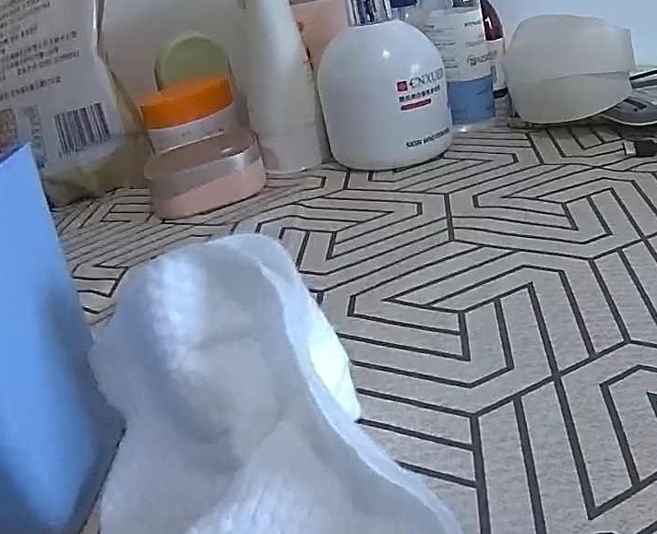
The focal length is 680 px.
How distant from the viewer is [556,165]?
32.4cm

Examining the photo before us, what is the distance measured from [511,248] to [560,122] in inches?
5.26

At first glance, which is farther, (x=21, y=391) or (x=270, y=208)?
(x=270, y=208)

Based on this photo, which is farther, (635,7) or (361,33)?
(635,7)

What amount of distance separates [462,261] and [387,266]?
0.029m

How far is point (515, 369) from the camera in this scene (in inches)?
7.63

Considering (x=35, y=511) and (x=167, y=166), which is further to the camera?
(x=167, y=166)

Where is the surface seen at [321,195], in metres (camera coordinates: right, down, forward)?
(-0.004, -0.036, 0.346)

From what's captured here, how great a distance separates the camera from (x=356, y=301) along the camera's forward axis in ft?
0.806

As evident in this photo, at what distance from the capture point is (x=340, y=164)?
0.381 m

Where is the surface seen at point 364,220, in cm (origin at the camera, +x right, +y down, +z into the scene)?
(1.6, -2.0, 30.6)

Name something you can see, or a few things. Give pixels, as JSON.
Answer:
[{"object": "crumpled white cloth", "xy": [263, 428]}]

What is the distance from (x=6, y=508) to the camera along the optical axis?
15.9 cm

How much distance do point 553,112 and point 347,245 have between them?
14.9 cm

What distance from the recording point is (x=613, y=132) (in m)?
0.358

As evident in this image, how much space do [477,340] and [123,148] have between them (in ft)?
0.951

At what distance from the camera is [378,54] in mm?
340

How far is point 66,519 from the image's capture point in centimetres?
16.5
